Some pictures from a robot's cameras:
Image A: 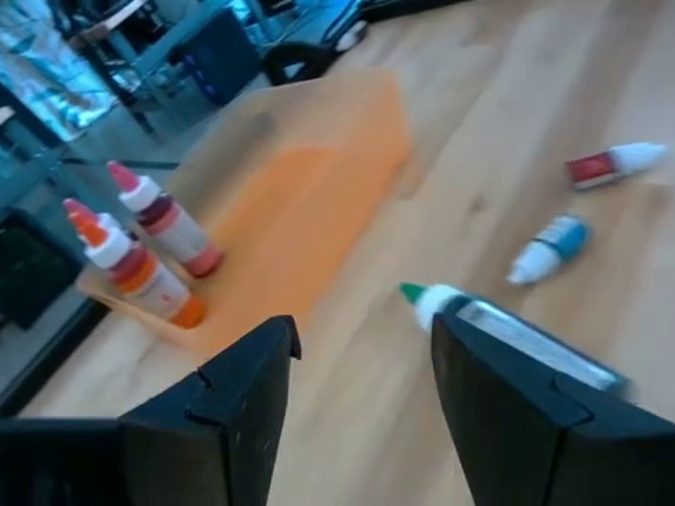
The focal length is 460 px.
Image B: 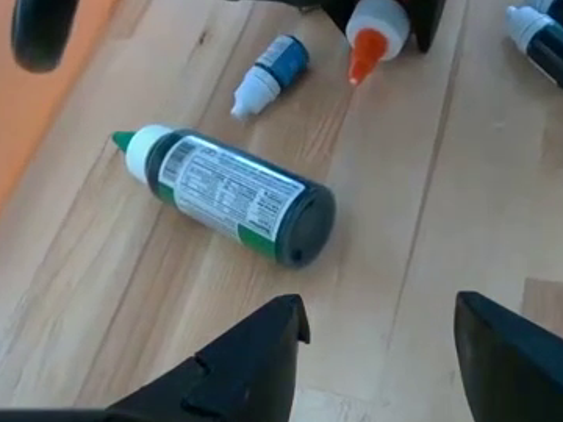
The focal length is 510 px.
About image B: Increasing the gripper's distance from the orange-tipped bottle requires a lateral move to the left.
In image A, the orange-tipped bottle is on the left.
